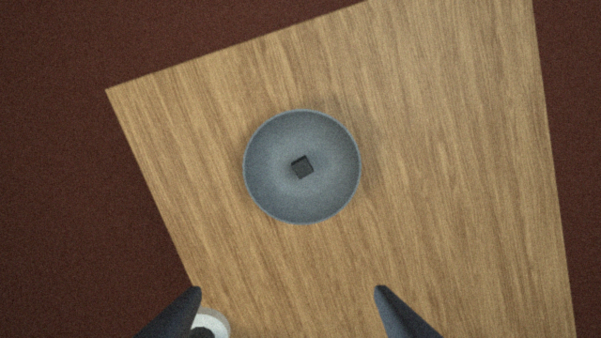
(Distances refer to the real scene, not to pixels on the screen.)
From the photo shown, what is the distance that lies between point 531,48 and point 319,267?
45.2 centimetres

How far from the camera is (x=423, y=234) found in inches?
19.08

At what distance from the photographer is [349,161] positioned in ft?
1.42

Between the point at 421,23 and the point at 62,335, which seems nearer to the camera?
the point at 421,23

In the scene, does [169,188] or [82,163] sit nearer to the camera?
[169,188]

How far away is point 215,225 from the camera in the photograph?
47.5cm

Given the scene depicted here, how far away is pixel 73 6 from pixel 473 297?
163.8 centimetres

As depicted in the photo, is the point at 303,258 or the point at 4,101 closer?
the point at 303,258

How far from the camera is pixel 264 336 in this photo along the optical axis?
52.2 cm

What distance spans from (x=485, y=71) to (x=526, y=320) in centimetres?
43.6

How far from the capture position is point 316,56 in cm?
42.3

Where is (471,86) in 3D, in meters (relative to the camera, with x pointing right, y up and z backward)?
(0.250, 0.120, -0.435)

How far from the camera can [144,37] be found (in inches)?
48.28

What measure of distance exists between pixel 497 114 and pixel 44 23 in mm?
1614

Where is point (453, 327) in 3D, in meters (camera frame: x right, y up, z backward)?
(0.268, -0.278, -0.524)

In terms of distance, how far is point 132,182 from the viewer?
1359mm

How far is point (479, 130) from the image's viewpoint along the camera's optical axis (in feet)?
1.47
